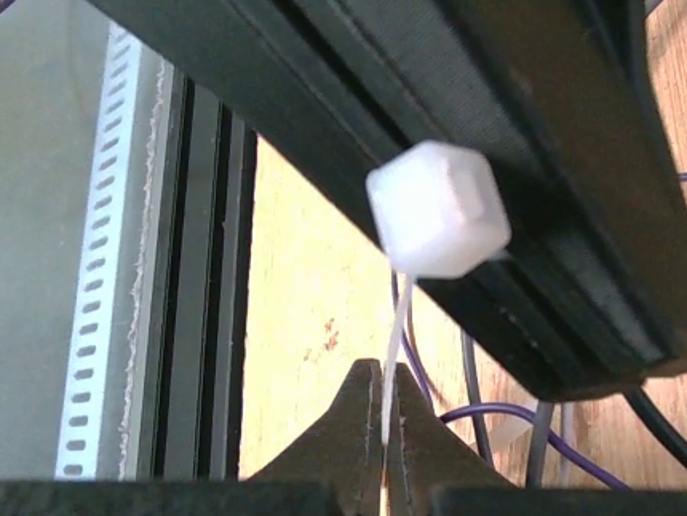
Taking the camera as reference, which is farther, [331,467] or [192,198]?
[192,198]

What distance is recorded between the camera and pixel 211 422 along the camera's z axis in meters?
0.238

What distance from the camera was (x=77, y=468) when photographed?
289mm

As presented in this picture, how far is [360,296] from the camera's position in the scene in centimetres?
20.3

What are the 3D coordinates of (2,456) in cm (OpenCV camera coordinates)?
(-18.3, 10.7, 34.8)

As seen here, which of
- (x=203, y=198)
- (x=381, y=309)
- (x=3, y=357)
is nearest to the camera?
(x=381, y=309)

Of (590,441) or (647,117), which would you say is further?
(590,441)

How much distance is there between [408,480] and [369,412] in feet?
0.095

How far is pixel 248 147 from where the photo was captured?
26.3 cm

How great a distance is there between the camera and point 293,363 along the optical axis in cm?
21.6

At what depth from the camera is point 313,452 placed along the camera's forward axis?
8.8 cm

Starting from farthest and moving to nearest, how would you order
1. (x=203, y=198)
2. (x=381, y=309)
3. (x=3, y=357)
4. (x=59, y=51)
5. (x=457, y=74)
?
(x=59, y=51) > (x=3, y=357) > (x=203, y=198) > (x=381, y=309) > (x=457, y=74)

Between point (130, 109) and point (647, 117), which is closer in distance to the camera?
point (647, 117)

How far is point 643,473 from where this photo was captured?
13.1cm

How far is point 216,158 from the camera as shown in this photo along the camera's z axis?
274 millimetres

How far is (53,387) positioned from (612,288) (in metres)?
0.331

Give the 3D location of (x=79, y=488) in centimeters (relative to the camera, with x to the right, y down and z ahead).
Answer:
(-1.4, 1.2, 3.4)

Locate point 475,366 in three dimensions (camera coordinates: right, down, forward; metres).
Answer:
(0.036, 0.030, 0.167)

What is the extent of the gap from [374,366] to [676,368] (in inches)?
3.60

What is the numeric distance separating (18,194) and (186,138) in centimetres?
17.4

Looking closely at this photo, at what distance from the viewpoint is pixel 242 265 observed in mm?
250

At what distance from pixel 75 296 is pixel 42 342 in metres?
0.038

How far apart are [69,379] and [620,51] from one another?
0.311 m
